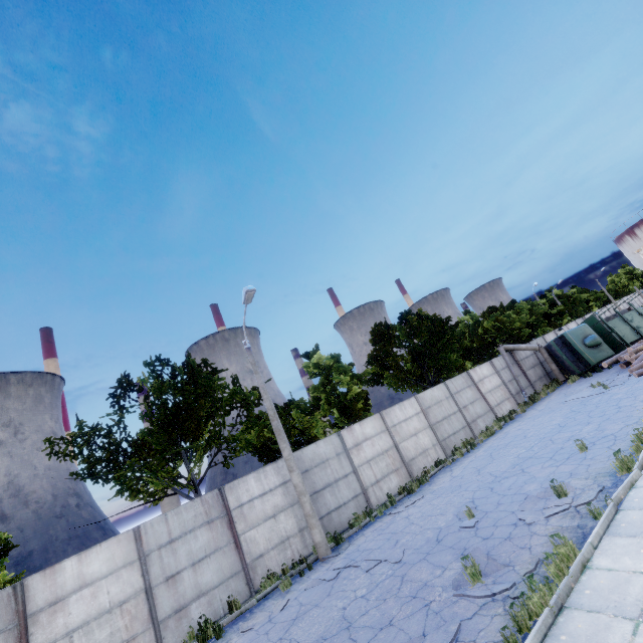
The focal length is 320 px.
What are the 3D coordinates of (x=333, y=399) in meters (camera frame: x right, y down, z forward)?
(0.69, 4.65, 19.19)

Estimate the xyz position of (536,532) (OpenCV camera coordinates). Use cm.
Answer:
(485, 478, 727)

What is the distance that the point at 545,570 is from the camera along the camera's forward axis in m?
5.68

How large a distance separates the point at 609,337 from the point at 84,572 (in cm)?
3137

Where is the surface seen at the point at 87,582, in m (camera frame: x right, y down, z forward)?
(-7.04, 7.86, 9.69)

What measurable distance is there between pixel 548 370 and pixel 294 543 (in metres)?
24.6

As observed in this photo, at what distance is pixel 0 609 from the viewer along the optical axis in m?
8.66

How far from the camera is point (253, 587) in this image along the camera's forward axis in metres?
11.4

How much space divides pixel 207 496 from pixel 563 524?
1101 cm

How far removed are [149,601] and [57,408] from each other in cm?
9102

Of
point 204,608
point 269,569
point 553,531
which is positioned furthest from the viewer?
point 269,569

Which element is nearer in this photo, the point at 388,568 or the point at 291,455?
the point at 388,568

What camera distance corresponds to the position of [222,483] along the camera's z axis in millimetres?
79812

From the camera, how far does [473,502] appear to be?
1045 centimetres

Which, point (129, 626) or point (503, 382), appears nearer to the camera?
point (129, 626)

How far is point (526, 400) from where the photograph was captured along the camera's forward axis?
23.4 meters

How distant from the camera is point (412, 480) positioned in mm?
16125

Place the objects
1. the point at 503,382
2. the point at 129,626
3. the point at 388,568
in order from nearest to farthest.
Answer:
the point at 388,568
the point at 129,626
the point at 503,382

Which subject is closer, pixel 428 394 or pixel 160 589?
pixel 160 589

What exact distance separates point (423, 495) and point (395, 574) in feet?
18.2

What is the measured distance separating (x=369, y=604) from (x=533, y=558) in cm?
382

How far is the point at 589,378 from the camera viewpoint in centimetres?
2186

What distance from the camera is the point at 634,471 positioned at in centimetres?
759
